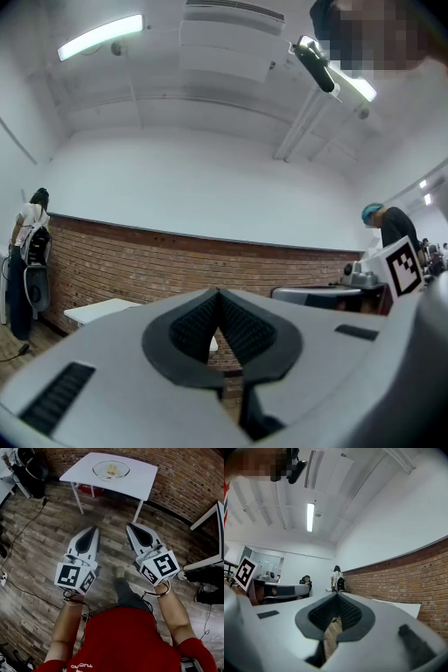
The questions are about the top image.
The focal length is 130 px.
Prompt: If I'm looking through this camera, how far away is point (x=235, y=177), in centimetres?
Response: Roughly 165.0 centimetres

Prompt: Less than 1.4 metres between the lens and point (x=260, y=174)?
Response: No

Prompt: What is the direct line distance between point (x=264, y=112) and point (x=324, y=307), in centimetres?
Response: Roughly 237.5 centimetres

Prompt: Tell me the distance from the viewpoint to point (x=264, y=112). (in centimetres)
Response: Roughly 160.9 centimetres

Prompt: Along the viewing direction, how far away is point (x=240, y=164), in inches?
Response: Roughly 69.4 inches

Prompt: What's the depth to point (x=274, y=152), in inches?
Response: Roughly 80.9 inches

